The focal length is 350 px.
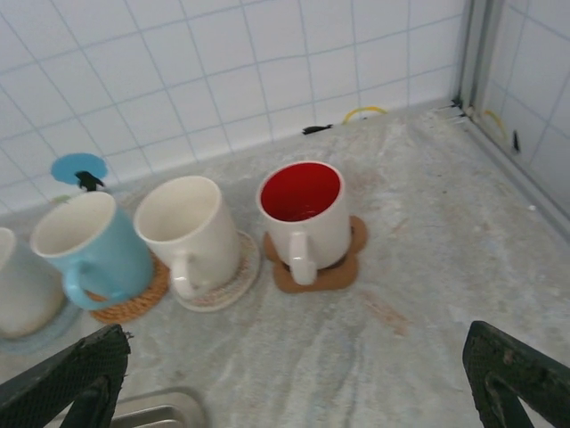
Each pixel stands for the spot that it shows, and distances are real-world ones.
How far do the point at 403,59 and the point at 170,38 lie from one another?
1.086 ft

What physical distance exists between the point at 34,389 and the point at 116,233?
0.29 m

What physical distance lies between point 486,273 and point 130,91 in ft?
1.64

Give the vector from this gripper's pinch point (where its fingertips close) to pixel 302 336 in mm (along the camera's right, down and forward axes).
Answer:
(11, 78, 228)

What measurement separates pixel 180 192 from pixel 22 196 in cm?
41.8

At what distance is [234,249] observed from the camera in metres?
0.35

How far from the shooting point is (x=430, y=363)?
0.28 m

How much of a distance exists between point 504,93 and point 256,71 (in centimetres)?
35.0

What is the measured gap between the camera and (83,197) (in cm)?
35.7

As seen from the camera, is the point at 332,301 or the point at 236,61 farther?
the point at 236,61

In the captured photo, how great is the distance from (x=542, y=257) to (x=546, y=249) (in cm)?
1.1

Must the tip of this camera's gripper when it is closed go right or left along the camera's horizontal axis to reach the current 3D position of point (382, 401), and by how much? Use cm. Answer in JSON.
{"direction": "right", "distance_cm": 7.2}

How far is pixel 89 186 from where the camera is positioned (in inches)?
23.29

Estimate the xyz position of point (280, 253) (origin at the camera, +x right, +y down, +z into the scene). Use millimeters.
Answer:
(-7, 40, 355)

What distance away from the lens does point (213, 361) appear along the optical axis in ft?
1.06

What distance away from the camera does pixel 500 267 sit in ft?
1.08

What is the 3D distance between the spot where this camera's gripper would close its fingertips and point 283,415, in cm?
22.6

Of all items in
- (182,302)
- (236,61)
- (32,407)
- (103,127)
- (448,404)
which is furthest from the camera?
(103,127)

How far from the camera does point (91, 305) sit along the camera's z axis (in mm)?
306

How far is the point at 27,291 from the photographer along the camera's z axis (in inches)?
14.45

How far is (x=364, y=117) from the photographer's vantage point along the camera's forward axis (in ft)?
1.88

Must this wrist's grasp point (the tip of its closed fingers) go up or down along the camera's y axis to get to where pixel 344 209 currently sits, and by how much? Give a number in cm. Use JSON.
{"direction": "up", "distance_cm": 4.0}

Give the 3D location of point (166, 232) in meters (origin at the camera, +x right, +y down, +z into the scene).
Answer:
(-0.123, 0.018, 0.352)

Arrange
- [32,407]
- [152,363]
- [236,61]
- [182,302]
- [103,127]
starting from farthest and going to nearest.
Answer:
1. [103,127]
2. [236,61]
3. [182,302]
4. [152,363]
5. [32,407]

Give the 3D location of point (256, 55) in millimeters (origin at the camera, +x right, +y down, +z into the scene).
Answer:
(-44, -220, 482)

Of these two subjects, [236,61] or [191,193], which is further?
[236,61]

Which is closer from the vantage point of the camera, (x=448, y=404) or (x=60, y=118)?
(x=448, y=404)
